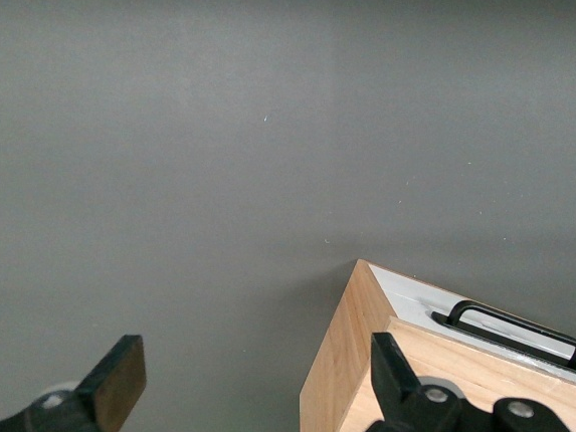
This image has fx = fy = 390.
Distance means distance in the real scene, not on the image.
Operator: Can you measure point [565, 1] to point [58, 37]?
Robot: 28 inches
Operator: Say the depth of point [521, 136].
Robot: The camera is 22 inches from point [521, 136].
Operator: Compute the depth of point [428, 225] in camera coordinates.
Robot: Somewhere near 23 inches.
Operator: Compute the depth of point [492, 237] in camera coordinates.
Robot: Close to 23 inches.
